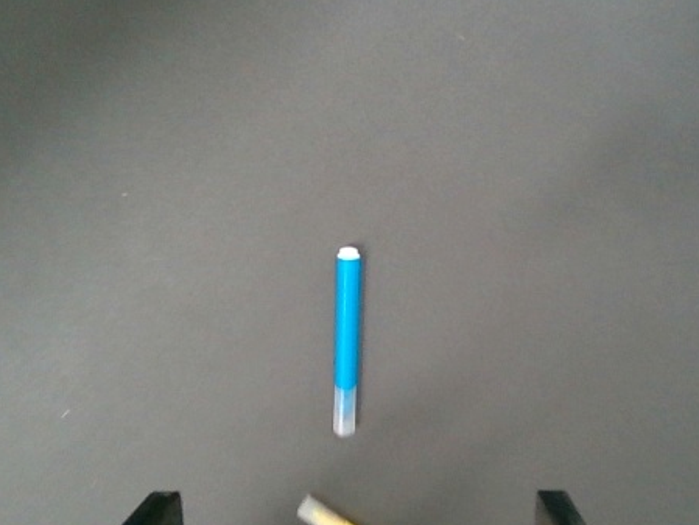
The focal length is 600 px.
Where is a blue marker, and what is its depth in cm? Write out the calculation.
Pixel: (349, 262)
Endpoints: (345, 435), (349, 247)
Apparent span = √((349 - 345)² + (435 - 247)²) = 188 px
Real span ≈ 13.6 cm
Depth = focal length · real span / apparent span = 600 · 13.6 / 188 = 43.4 cm
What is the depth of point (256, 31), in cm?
37.7
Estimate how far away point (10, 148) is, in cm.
38.9
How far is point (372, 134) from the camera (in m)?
0.391
